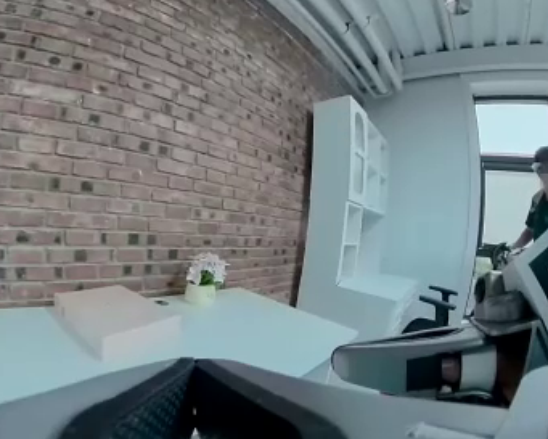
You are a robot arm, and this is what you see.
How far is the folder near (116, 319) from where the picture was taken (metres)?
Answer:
about 0.452 metres
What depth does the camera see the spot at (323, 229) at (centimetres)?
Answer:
about 156.1 centimetres
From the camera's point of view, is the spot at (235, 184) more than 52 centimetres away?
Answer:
yep
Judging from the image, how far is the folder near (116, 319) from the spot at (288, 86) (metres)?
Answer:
about 1.594 metres
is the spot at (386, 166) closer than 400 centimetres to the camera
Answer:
yep
